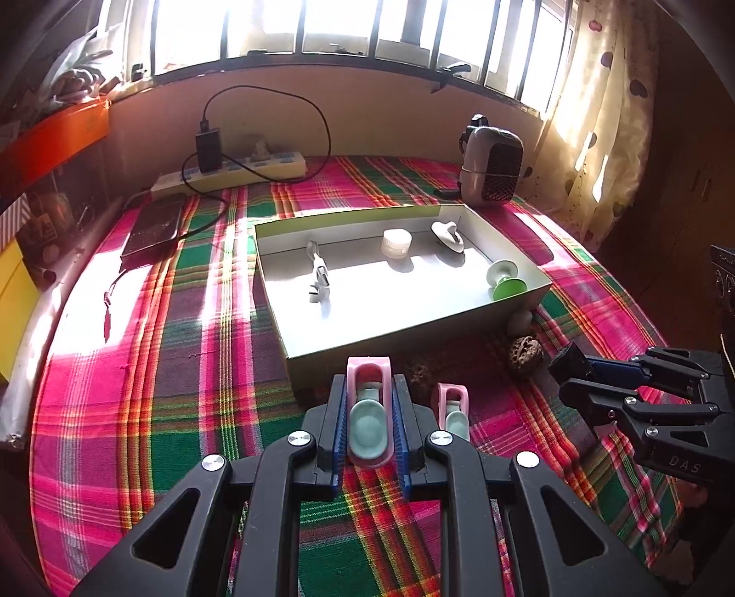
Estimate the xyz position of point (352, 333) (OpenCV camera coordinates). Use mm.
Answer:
(-11, 15, 202)

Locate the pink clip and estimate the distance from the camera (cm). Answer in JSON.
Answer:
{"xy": [369, 413], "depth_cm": 10.2}

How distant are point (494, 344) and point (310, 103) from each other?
0.50 meters

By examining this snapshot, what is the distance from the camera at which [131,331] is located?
0.17 m

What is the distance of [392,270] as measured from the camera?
0.26 meters

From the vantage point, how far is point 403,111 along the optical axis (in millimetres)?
475

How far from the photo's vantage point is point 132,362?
0.16 meters

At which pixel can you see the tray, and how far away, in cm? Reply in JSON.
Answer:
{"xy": [395, 331], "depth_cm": 16.2}

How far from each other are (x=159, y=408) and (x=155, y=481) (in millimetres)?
50

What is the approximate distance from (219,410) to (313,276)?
0.13 meters

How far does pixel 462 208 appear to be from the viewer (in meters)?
0.31

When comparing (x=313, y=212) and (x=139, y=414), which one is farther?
(x=313, y=212)

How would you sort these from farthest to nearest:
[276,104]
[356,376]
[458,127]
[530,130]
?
1. [530,130]
2. [458,127]
3. [276,104]
4. [356,376]

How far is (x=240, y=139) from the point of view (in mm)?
415

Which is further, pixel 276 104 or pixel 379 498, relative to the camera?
pixel 276 104

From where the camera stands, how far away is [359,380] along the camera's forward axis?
0.12 m

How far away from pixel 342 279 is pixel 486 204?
297 mm

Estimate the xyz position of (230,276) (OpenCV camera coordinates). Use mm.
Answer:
(-121, -32, 229)

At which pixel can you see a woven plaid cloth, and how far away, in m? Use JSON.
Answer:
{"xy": [175, 349], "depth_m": 0.172}

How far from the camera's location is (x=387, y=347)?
0.17 m
